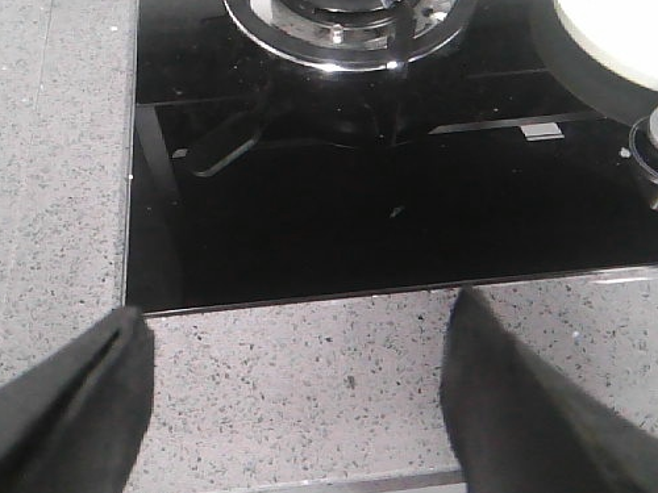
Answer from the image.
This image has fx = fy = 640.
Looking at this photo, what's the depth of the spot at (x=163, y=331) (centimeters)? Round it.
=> 32 cm.
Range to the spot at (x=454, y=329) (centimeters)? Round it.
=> 12 cm.
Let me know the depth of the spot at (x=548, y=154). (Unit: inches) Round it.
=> 15 in.
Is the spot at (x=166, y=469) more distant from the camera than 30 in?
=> No.
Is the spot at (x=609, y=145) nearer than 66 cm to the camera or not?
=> Yes.
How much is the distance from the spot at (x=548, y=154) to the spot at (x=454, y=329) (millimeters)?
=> 283 mm.
